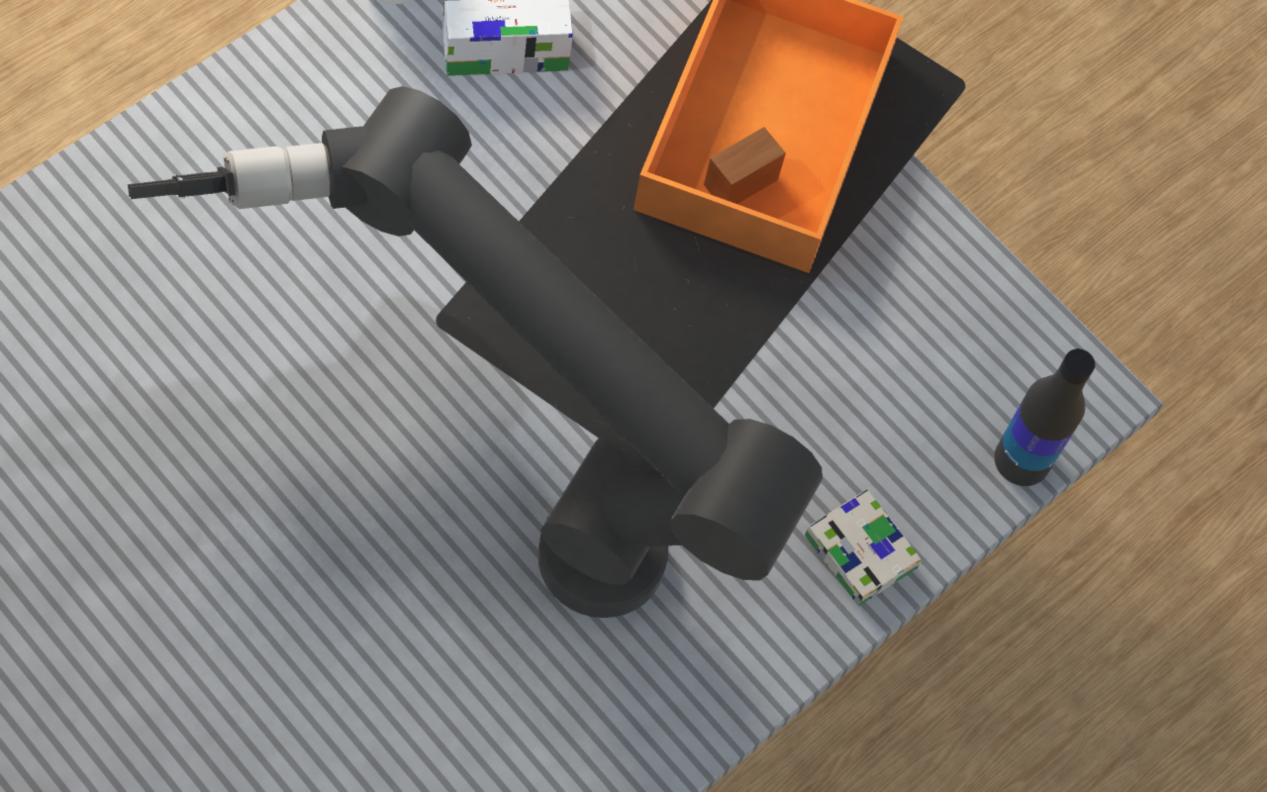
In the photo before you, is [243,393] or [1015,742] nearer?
[243,393]

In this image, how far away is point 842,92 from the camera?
2703 millimetres

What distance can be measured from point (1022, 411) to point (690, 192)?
1.367 feet

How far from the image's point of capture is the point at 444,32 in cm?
265.1

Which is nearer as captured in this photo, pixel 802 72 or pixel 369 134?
pixel 369 134

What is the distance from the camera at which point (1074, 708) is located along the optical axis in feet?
10.328

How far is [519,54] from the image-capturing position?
2.645m

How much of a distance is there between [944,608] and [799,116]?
80.5 cm

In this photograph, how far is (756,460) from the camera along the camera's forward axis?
6.964 feet

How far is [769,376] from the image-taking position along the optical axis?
8.364 ft

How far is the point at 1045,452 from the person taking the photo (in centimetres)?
244.6

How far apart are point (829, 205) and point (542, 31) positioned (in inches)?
14.30

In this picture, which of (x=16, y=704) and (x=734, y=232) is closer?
(x=16, y=704)

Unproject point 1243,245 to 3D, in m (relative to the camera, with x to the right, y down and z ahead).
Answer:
(0.867, -0.214, 3.469)

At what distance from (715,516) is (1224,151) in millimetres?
1698

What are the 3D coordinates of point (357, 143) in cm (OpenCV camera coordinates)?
(-26.1, -24.0, 231.3)

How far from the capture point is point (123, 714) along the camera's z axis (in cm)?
233.2
